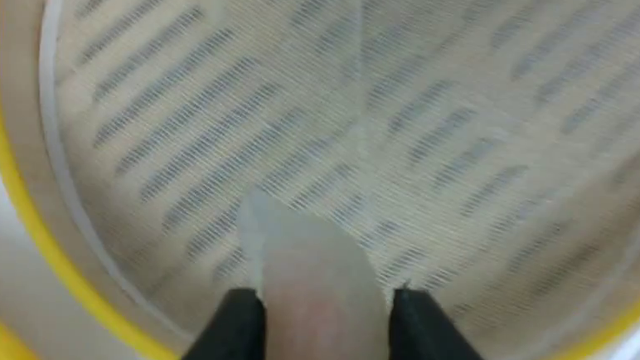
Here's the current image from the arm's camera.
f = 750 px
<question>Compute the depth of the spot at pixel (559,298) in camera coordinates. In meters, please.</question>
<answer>I'd estimate 0.268 meters.</answer>
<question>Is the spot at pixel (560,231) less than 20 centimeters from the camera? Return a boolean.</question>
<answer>False</answer>
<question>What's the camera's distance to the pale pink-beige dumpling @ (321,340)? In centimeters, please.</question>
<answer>Roughly 12.2 centimeters from the viewpoint.</answer>
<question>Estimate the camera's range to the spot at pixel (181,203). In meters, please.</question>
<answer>I'd say 0.271 meters.</answer>
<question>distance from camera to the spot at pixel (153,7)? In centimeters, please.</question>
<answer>Roughly 26.9 centimeters from the viewpoint.</answer>
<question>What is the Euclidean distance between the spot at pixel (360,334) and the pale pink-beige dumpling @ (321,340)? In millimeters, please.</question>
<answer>It comes to 7 millimeters.</answer>
